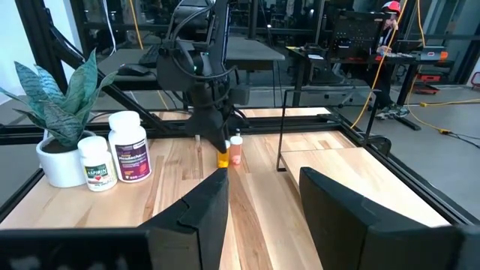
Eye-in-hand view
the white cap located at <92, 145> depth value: 419 mm
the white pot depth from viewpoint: 436 mm
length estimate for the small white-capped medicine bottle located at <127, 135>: 135 mm
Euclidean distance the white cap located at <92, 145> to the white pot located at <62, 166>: 78 mm
